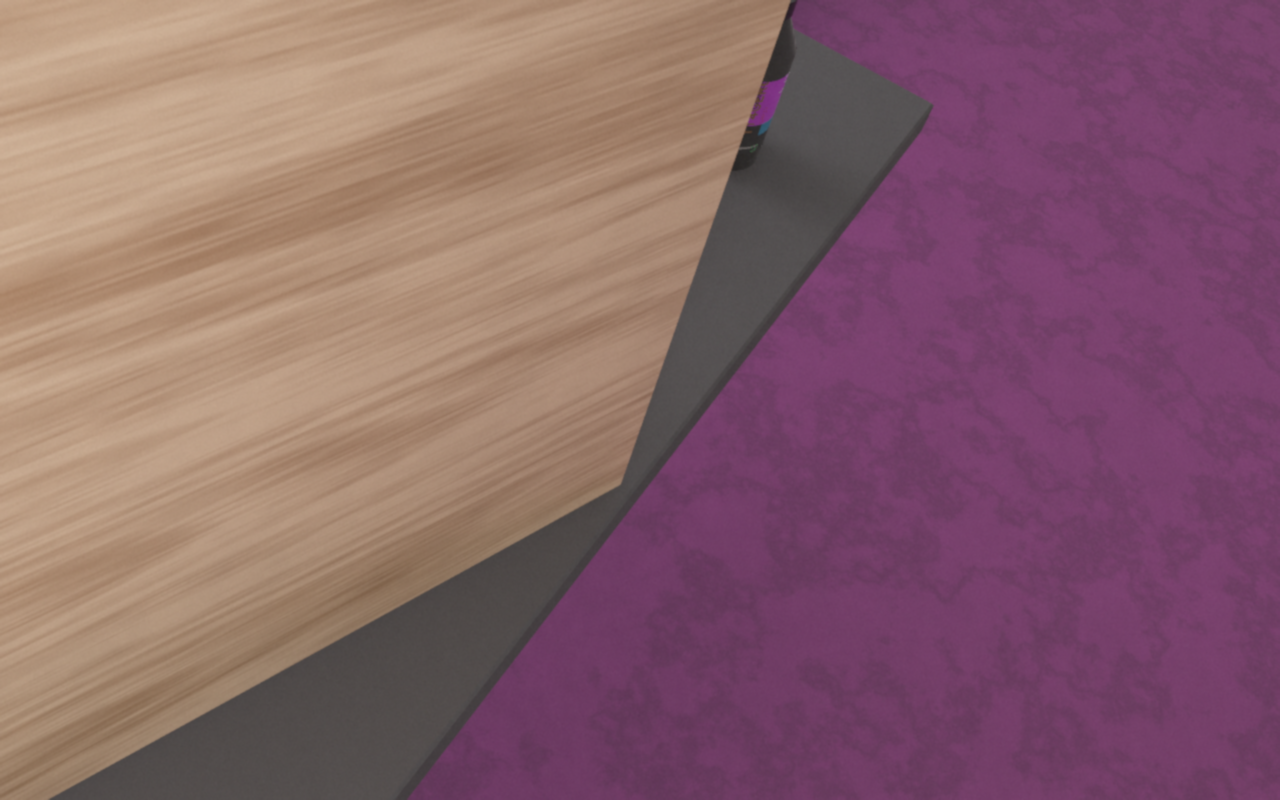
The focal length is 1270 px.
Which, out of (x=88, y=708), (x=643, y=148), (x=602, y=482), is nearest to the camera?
(x=643, y=148)

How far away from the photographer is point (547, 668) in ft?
4.23

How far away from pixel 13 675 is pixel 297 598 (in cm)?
12.0

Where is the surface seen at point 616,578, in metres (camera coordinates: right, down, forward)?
(-0.025, 0.193, 1.369)

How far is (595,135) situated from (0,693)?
0.929 feet

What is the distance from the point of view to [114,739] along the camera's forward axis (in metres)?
0.52

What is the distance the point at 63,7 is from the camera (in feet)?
0.87

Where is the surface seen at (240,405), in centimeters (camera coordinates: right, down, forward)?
(-12.9, 0.2, 40.8)

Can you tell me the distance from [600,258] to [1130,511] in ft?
4.18

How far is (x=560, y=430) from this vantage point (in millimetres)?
578

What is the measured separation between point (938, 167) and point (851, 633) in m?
0.83

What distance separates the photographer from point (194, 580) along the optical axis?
0.47 meters

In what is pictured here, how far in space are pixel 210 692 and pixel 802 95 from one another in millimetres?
591

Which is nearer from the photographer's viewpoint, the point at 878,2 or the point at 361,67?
the point at 361,67

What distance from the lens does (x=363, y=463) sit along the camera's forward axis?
486 mm

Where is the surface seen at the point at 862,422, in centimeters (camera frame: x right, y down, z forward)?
(27.7, 2.8, 157.6)

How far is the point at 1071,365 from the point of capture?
1.71 meters

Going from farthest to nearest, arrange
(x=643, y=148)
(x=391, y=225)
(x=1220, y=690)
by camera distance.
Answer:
1. (x=1220, y=690)
2. (x=643, y=148)
3. (x=391, y=225)

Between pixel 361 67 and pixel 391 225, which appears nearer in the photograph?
pixel 361 67

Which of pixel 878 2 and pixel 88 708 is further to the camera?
pixel 878 2

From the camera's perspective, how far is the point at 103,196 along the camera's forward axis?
1.015 ft

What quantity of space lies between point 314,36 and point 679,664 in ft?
3.54

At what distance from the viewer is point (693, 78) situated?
436 millimetres
